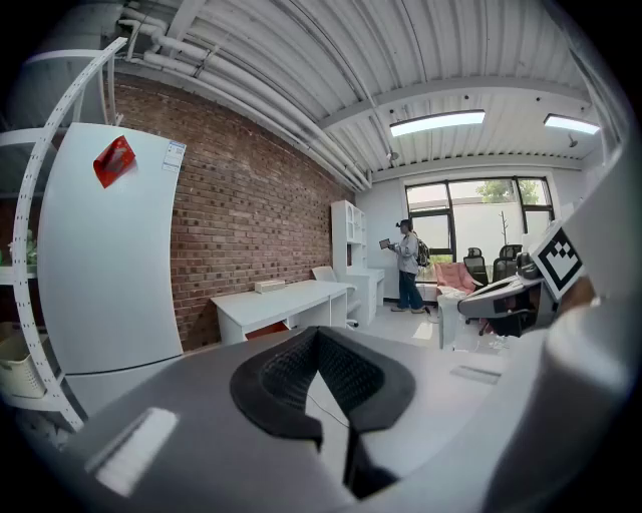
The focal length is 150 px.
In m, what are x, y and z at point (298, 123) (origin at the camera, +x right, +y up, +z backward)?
(-0.236, 1.517, -1.404)

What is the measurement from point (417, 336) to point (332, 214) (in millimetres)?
2187

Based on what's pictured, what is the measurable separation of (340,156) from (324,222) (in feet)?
3.441

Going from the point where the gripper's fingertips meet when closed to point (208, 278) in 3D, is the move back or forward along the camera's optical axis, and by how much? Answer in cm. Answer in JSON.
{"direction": "forward", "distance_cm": 90.3}

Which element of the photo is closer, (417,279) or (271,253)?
(271,253)

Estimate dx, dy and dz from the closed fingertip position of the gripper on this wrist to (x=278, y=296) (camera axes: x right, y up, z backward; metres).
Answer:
(-0.336, -0.270, -1.068)

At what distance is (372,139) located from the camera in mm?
2095

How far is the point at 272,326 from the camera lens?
93.0 centimetres

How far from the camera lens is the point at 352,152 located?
246.7 centimetres

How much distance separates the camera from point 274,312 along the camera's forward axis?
831 mm

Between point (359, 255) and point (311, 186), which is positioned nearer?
point (311, 186)

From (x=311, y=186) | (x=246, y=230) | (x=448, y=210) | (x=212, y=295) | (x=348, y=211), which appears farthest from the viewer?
(x=448, y=210)

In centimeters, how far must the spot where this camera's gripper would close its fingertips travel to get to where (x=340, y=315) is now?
165.6

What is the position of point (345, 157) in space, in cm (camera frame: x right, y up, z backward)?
(40.0, 149.2, -204.8)

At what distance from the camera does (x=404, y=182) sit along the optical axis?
9.937 ft

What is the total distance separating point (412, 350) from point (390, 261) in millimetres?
3415

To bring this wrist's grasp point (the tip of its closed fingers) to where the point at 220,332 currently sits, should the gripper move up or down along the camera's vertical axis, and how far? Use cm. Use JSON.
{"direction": "down", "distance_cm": 55.5}

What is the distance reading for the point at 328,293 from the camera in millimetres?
1288

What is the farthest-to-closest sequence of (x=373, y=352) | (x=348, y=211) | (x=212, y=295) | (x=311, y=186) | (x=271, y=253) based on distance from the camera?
(x=348, y=211), (x=311, y=186), (x=271, y=253), (x=212, y=295), (x=373, y=352)

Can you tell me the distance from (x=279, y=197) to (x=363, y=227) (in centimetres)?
192.9

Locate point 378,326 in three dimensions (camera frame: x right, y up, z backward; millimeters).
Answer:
(907, -1073, -2108)

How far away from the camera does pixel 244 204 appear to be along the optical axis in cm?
126.6

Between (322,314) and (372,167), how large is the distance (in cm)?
322.7

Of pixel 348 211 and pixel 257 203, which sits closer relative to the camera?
pixel 257 203

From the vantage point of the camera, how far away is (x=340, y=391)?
78mm

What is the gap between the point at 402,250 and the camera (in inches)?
90.75

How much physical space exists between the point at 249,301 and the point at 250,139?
1.557 metres
